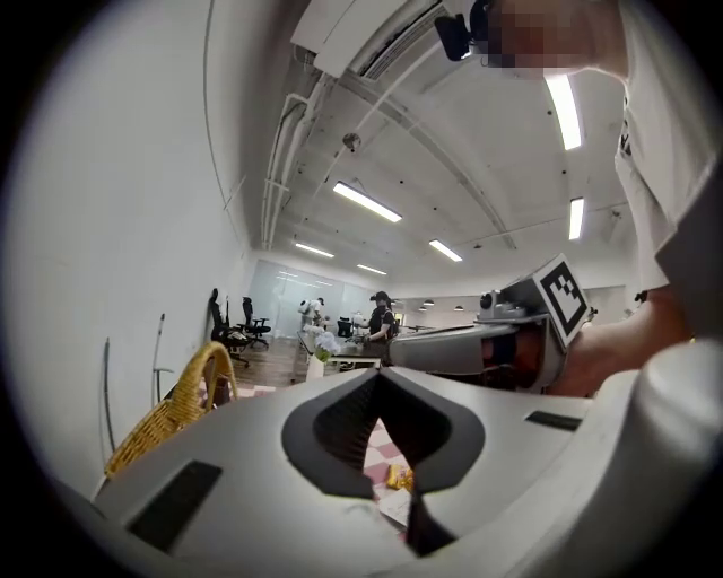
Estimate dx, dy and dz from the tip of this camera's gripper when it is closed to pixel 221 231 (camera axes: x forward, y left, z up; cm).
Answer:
(161.3, 195.2, 71.7)

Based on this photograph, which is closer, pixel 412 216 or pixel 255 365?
pixel 255 365

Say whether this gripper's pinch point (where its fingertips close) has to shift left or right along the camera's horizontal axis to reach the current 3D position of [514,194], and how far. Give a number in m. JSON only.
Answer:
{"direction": "right", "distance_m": 2.416}

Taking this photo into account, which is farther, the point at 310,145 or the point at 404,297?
the point at 404,297

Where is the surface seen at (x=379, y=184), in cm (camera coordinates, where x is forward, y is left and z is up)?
(293.7, -10.5, 185.6)

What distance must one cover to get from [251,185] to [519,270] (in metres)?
5.930

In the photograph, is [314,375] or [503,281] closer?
[314,375]

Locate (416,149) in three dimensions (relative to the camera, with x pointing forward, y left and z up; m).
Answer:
(2.051, -0.616, 1.932)

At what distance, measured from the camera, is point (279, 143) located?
1.362 metres

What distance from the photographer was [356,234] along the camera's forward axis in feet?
16.622

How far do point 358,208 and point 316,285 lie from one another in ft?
9.088

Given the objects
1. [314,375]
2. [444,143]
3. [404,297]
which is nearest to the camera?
[314,375]

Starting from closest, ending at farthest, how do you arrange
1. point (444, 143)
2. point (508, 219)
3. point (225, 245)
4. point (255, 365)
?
point (444, 143), point (225, 245), point (255, 365), point (508, 219)

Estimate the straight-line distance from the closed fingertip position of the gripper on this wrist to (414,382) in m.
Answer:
0.030

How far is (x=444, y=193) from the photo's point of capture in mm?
2834

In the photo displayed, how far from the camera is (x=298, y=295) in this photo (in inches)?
195.27

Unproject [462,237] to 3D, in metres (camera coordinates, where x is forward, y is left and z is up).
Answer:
(4.177, -2.374, 1.223)

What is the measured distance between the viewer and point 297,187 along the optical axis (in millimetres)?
3258

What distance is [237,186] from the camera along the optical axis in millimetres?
1674

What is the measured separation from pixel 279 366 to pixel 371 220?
149.65 inches

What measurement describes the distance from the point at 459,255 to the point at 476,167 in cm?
215.1

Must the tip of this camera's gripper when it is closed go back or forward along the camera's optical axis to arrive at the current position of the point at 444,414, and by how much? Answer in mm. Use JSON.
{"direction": "back", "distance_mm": 55}

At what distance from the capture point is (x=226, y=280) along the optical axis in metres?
2.525

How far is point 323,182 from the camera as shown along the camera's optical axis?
2.225 metres

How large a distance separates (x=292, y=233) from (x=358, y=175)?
10.600 feet

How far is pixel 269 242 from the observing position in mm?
4006

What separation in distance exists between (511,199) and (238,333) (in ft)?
16.394
